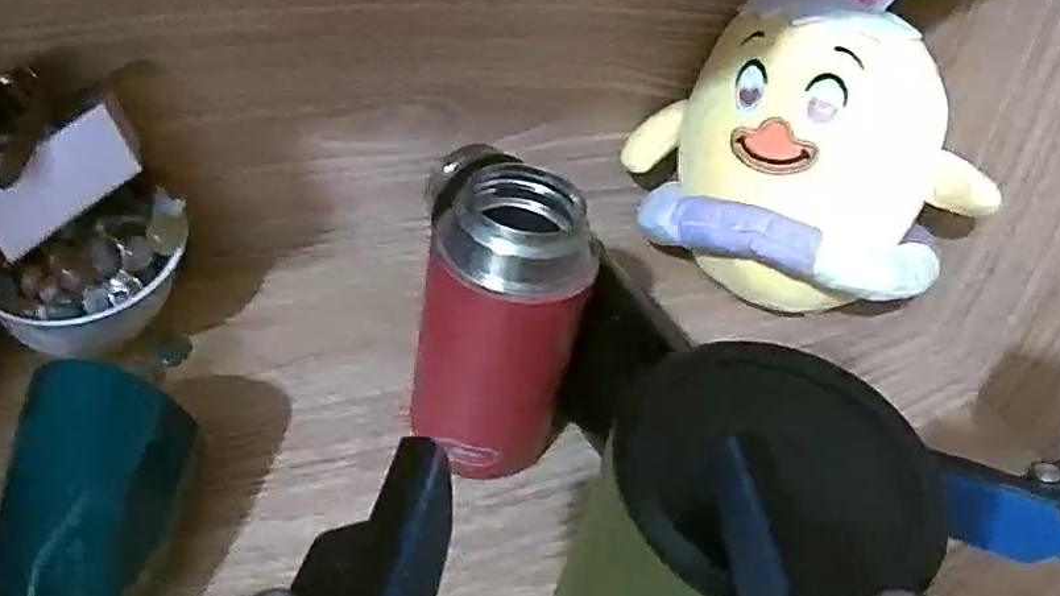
Dragging the mouse pointer from the red cup seen at 510,263 to the dark teal cup seen at 100,459 in this image, which way would it move, right or left?
left
Suppose the dark teal cup seen at 100,459 gets packed so it sits right over the red cup seen at 510,263. In the photo, does the dark teal cup seen at 100,459 move left or right?
right
